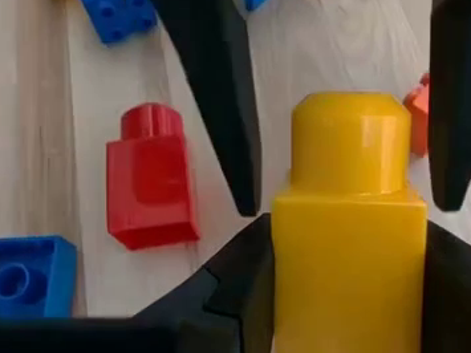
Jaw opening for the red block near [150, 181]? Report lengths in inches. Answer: 1.2 inches
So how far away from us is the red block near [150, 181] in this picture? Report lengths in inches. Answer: 6.4 inches
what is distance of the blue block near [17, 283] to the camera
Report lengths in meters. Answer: 0.158 meters
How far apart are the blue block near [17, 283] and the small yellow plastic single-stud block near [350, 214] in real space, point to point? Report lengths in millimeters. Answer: 141 millimeters
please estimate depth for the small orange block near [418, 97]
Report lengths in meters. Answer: 0.195 meters
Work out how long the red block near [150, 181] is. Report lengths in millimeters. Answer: 57 millimeters
